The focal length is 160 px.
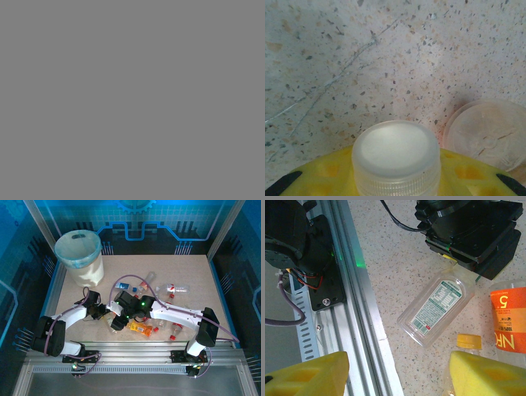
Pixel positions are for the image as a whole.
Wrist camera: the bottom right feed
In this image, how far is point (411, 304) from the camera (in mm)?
260

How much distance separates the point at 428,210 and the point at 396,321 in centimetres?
17.6

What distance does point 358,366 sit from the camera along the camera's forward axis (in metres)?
0.273

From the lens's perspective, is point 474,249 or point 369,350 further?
point 369,350

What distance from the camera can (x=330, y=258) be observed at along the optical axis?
0.308 m

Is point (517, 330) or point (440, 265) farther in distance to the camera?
point (440, 265)

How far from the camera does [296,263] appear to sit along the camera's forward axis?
0.237 meters

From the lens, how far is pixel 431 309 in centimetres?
20.5

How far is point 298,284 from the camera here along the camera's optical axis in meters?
0.334

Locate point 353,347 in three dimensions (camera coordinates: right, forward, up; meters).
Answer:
(-0.076, 0.281, -0.083)

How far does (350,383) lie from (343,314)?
0.396ft

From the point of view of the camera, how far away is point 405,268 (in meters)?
0.284

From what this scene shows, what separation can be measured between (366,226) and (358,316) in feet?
0.581

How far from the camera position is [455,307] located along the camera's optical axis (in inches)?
7.84

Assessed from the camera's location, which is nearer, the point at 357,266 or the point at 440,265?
the point at 440,265

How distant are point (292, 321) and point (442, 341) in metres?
0.226

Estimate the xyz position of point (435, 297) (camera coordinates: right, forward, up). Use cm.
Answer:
(5.0, 20.6, 0.2)
